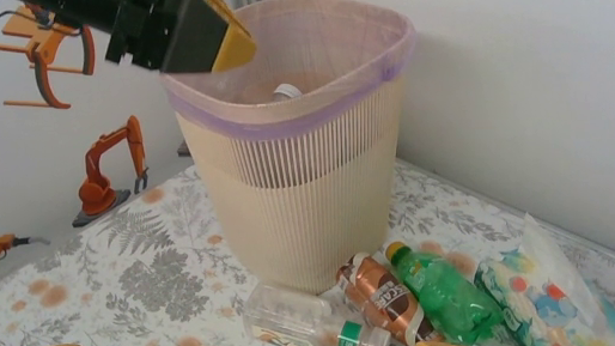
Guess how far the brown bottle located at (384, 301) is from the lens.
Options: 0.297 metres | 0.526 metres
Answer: 0.526 metres
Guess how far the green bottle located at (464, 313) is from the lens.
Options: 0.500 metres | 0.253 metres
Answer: 0.500 metres
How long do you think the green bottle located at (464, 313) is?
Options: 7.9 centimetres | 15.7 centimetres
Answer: 15.7 centimetres
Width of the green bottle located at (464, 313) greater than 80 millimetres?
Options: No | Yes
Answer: No
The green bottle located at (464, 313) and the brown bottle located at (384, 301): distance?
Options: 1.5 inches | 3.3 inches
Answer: 3.3 inches
